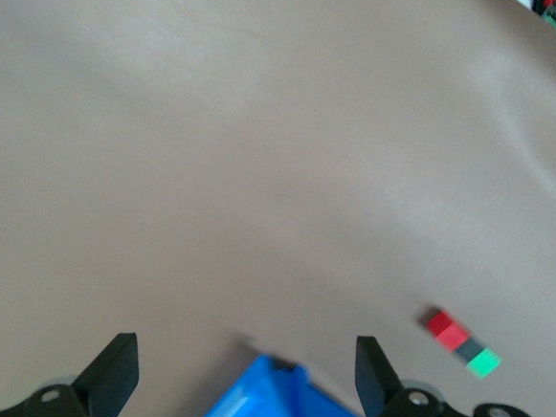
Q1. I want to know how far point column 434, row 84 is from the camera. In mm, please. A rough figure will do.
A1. 451 millimetres

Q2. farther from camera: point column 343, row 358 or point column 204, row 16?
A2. point column 343, row 358

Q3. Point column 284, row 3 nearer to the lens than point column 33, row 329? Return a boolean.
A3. true

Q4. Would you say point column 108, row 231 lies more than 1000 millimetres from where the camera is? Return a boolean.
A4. false

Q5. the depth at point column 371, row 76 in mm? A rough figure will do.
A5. 448 millimetres

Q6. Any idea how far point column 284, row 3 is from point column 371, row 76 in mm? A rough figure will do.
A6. 132 millimetres

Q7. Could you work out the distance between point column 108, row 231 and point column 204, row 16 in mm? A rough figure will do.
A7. 298 millimetres

